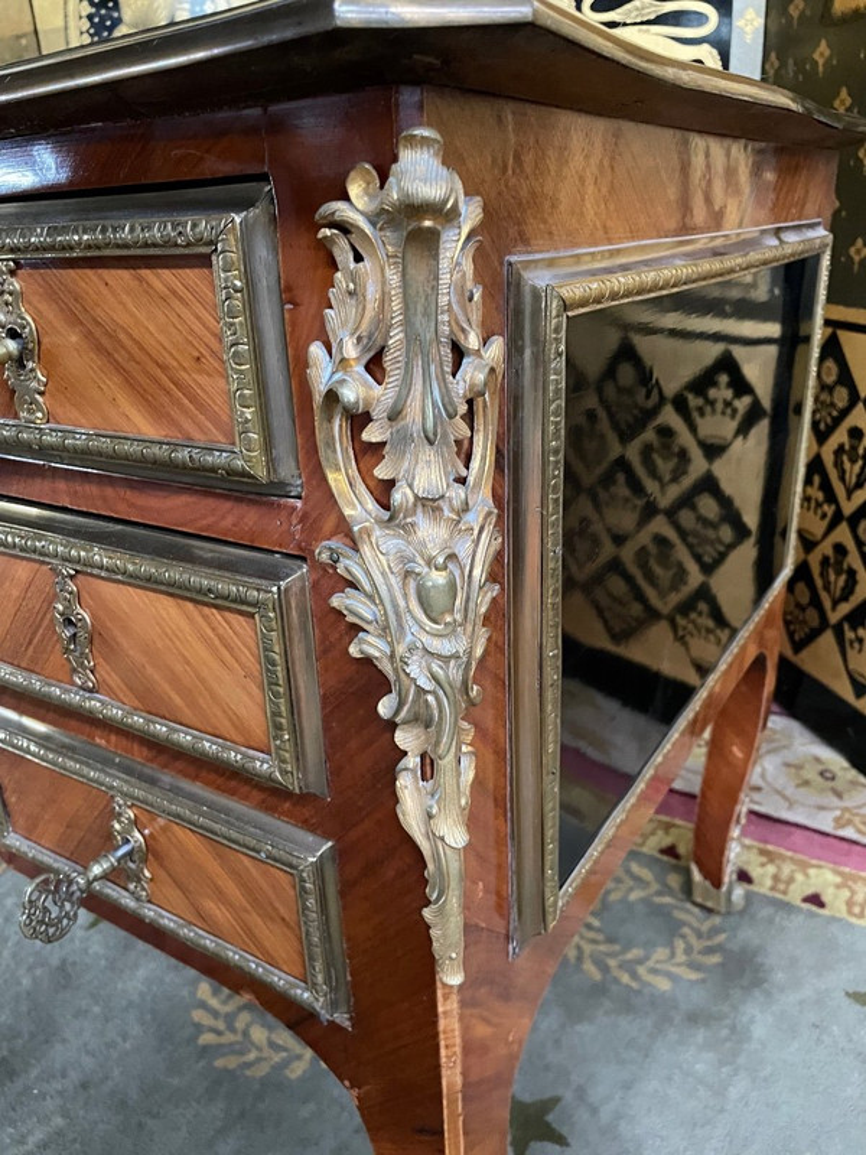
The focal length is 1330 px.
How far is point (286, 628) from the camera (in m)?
0.58
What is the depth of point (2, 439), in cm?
65.8
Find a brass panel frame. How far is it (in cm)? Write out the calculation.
Position in the image: (543, 498)
Endpoints: (514, 949), (653, 244)
Apparent size = √((653 − 514)² + (949 − 244)²) = 719 px
Actual size ≈ 32.2 cm
Distance from the camera = focal length × actual size ÷ apparent size = 1330 × 32.2 ÷ 719 = 59.6 cm
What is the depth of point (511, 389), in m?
0.55
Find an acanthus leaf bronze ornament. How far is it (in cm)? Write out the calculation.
Position in the image: (429, 481)
Endpoints: (400, 140), (452, 983)
Apparent size = √((452 − 400)² + (983 − 140)²) = 845 px
Actual size ≈ 33.7 cm
Distance from the camera = focal length × actual size ÷ apparent size = 1330 × 33.7 ÷ 845 = 53.0 cm
